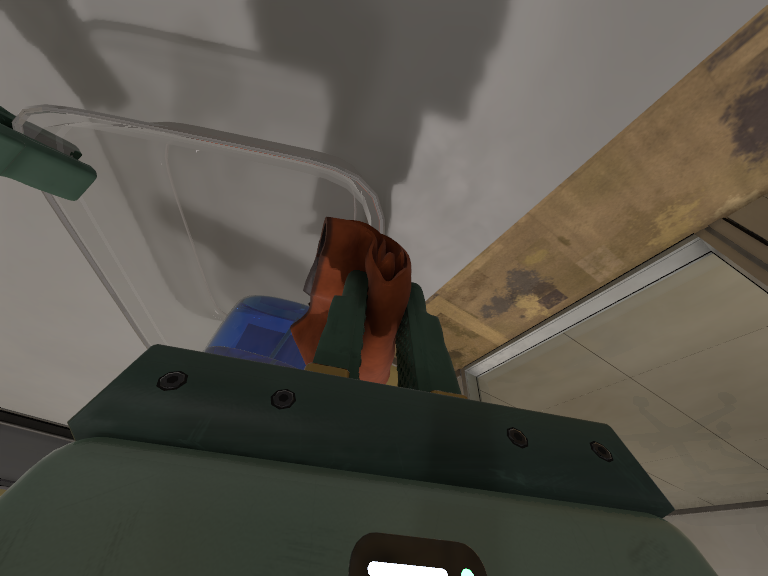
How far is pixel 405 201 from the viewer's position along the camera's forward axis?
20.9cm

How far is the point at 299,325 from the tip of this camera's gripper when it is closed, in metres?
0.072

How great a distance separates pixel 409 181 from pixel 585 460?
0.591ft

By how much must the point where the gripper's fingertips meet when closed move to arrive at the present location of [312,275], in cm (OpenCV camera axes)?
(-4.1, -1.0, 1.3)

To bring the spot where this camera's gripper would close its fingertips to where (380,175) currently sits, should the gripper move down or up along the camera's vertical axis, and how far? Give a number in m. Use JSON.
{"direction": "up", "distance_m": 0.081}

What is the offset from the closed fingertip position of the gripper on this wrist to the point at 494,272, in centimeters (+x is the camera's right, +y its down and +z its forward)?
(46.1, -6.7, 102.4)

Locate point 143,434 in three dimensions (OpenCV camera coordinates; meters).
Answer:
(-0.038, 0.023, 0.045)

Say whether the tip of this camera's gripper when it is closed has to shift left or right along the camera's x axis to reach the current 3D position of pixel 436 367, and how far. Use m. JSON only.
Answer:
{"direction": "right", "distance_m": 0.018}

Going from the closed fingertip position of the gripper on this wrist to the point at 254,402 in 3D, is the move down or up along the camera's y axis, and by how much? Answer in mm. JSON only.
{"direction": "down", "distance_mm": 19}

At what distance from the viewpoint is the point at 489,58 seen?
152 millimetres

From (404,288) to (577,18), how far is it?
0.160 meters

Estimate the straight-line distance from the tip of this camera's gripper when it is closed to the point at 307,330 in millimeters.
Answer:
65

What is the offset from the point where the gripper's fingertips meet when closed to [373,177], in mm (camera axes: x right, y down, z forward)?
(-6, -80, 47)

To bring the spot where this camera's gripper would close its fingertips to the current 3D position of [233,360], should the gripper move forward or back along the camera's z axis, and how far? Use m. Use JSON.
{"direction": "back", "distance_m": 0.092}

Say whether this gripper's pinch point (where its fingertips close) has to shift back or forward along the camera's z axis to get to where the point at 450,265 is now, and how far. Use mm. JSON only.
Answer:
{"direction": "forward", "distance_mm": 91}

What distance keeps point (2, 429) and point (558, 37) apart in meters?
1.185

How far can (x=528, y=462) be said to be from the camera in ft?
0.187

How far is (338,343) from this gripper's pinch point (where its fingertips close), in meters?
0.064

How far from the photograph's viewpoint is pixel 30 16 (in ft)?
0.517

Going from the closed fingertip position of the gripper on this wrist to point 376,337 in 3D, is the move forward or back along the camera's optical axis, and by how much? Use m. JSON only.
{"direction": "back", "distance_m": 0.028}
